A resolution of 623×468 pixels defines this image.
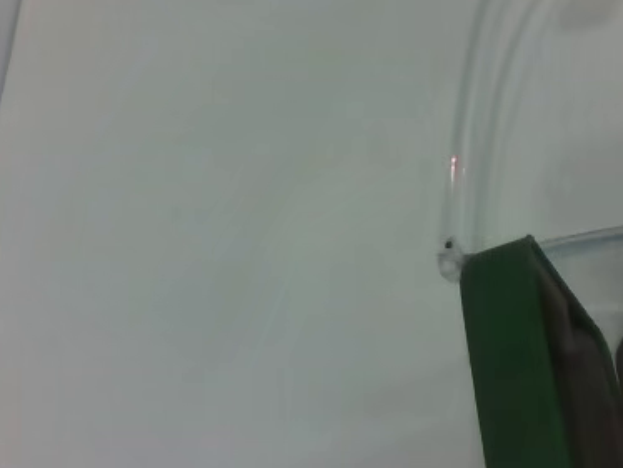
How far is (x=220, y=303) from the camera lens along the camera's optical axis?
36.2cm

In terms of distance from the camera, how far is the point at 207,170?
15.59 inches

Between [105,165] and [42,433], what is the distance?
0.117 metres

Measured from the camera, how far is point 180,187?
0.401 metres

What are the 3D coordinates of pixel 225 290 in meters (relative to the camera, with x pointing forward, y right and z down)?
(0.363, -0.031, 0.020)

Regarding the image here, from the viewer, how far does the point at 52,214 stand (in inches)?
17.44

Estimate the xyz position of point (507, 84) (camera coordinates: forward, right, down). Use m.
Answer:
(0.328, 0.063, -0.048)

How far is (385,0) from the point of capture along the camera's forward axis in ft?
1.234

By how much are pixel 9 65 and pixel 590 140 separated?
32.0 cm

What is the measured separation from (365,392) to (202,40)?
189 millimetres

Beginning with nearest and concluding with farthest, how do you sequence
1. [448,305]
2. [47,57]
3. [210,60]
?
[448,305] → [210,60] → [47,57]

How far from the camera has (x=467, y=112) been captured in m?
0.333

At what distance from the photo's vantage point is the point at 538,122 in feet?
1.034

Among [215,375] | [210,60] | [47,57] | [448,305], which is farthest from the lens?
[47,57]

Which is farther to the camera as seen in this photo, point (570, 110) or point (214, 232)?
point (214, 232)

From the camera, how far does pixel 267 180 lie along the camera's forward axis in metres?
0.374

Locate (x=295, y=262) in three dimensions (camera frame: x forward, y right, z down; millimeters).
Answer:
(349, -5, 10)

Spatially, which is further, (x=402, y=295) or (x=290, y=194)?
(x=290, y=194)

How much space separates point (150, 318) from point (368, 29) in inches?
5.32

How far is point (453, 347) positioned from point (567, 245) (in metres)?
0.044

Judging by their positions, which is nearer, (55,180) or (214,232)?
(214,232)

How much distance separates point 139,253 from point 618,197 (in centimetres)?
19.1

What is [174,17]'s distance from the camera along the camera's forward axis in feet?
1.476
